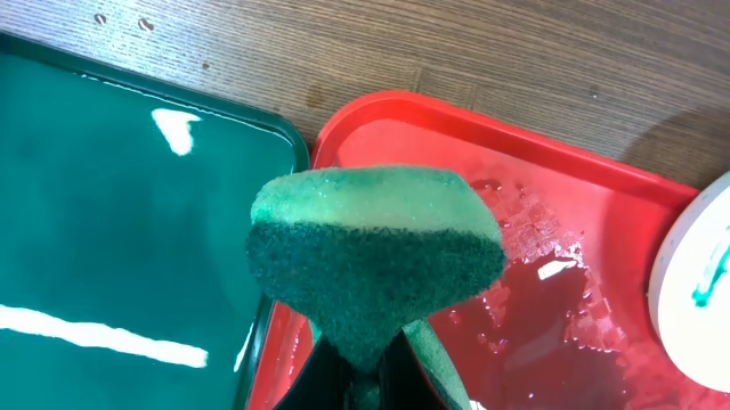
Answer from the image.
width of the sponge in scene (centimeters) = 4
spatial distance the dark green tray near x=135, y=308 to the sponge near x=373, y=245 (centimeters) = 20
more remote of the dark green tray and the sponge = dark green tray
